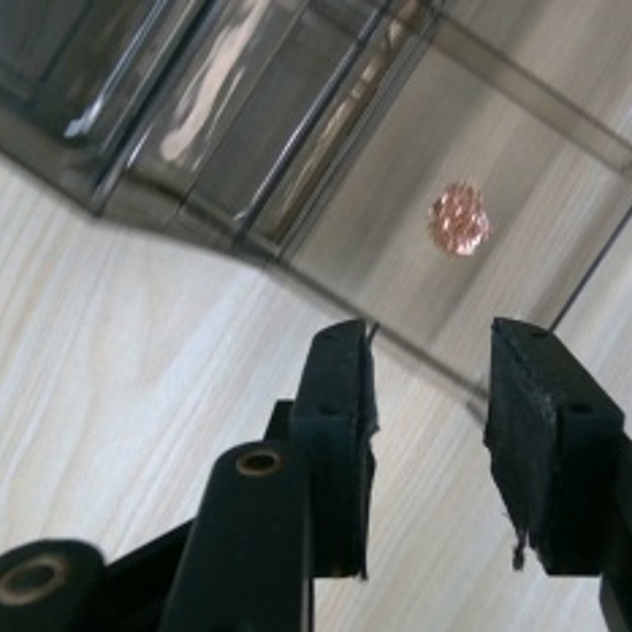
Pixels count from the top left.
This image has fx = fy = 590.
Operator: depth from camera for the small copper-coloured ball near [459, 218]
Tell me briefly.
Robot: The depth of the small copper-coloured ball near [459, 218] is 19.8 centimetres.
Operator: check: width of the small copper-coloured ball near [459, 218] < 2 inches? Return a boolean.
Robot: True
